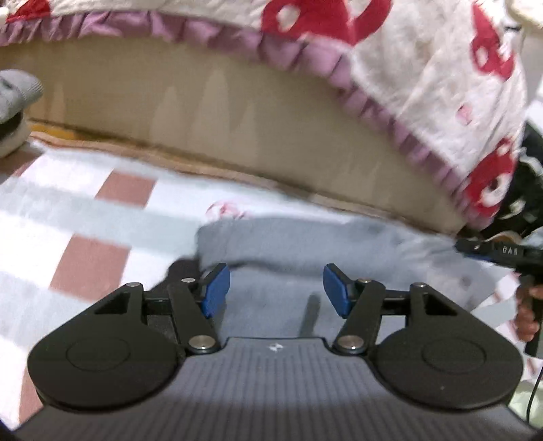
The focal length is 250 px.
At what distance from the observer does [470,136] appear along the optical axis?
0.39m

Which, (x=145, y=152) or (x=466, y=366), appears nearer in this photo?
(x=466, y=366)

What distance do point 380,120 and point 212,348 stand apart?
435 mm

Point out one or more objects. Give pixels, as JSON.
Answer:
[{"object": "pale grey-blue cloth garment", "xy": [305, 244]}, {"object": "sheet", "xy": [51, 217]}]

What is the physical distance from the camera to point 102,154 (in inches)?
12.26

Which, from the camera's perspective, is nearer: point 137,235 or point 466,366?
point 466,366

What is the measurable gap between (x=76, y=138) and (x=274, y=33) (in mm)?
352

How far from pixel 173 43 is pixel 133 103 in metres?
0.12

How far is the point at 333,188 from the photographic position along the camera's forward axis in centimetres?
48.0

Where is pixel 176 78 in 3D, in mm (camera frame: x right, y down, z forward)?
(-148, -201, 327)

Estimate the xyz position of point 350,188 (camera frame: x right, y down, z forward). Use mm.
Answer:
(150, -46, 484)

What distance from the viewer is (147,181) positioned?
0.31 m

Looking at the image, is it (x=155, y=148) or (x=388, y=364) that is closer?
(x=388, y=364)

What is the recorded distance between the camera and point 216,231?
232 millimetres

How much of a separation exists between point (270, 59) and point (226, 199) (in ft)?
0.69

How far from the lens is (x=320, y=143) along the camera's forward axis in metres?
0.42

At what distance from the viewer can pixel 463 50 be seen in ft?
1.03

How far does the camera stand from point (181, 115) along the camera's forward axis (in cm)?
36.3
